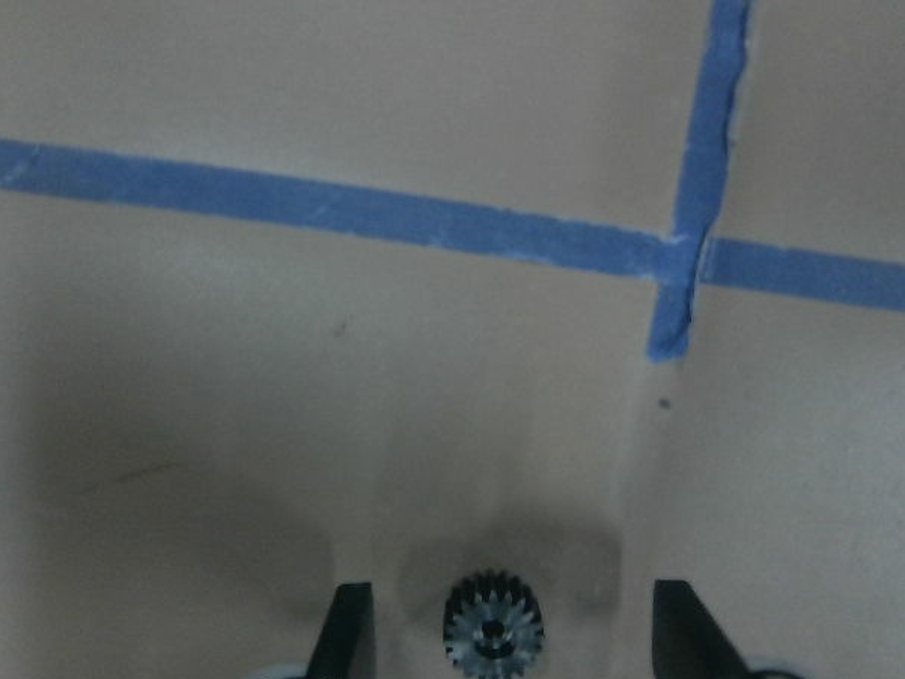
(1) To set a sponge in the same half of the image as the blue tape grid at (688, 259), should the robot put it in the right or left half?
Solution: right
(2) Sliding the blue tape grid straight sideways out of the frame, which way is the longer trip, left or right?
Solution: left
